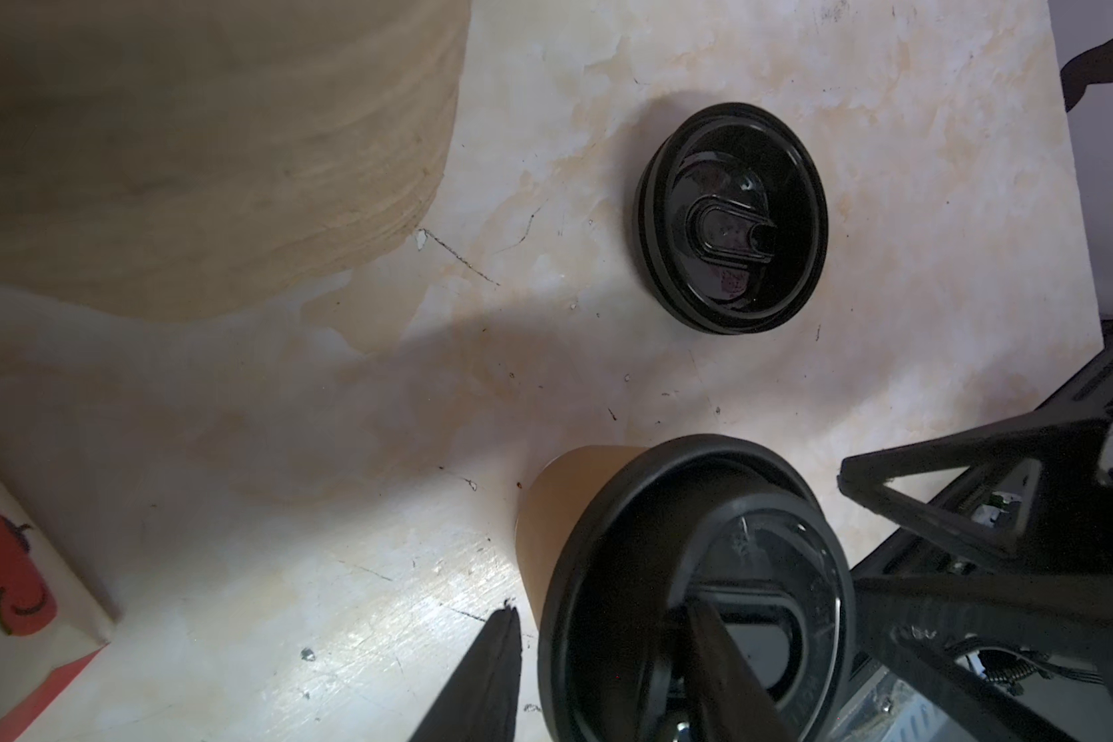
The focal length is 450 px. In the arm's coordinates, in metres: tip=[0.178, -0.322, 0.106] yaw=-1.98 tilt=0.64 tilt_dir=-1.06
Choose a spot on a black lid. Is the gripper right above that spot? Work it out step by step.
Black lid: at (609, 554)
Going straight down, the gripper lands at: (596, 636)
Error right in the picture ≈ 0.006 m
Error up in the picture ≈ 0.014 m
Picture right, in the arm's axes = (cos(yaw), sin(yaw)) = (cos(-1.98), sin(-1.98)) = (-0.398, -0.917)
Picture up, in the arm's axes = (-sin(yaw), cos(yaw)) = (0.917, -0.398)
Move = error right × picture right + error up × picture up = 0.006 × (-0.398, -0.917) + 0.014 × (0.917, -0.398) = (0.010, -0.011) m
Target = tip + move = (0.178, -0.322) + (0.010, -0.011) = (0.188, -0.333) m
Length of the move = √(0.010² + (-0.011)²) = 0.015 m
Lined up (within 0.02 m)? 0.015 < 0.02, so yes
